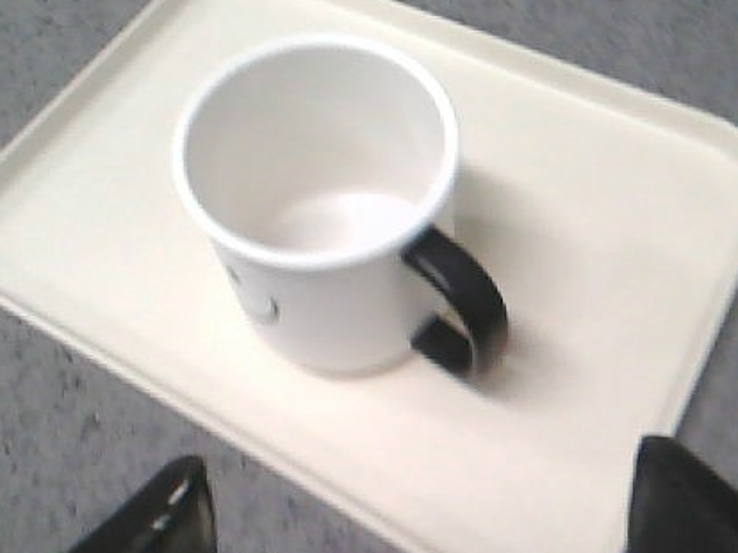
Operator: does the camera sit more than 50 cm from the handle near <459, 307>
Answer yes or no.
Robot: No
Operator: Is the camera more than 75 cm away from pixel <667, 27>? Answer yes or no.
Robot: No
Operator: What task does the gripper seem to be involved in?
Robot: Picking up or placing a mug
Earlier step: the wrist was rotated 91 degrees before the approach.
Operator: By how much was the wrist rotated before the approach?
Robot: 91 degrees
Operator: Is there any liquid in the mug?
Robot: No, the mug looks empty.
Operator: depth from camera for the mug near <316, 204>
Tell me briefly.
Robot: About 38.8 cm from the camera.
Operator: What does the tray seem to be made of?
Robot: The tray seems to be made of plastic.
